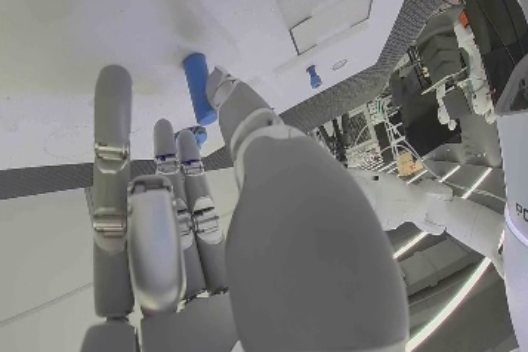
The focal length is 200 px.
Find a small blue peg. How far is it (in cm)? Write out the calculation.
Position in the image: (197, 86)
Opposite edges: (191, 53), (209, 123)
Span in pixels = √((209 − 191)² + (123 − 53)²) = 72 px
Actual span ≈ 4.6 cm
Depth = focal length × actual span ÷ span in pixels = 200 × 4.6 ÷ 72 = 12.8 cm
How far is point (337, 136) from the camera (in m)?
0.780
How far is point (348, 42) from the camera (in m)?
0.184
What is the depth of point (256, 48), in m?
0.155
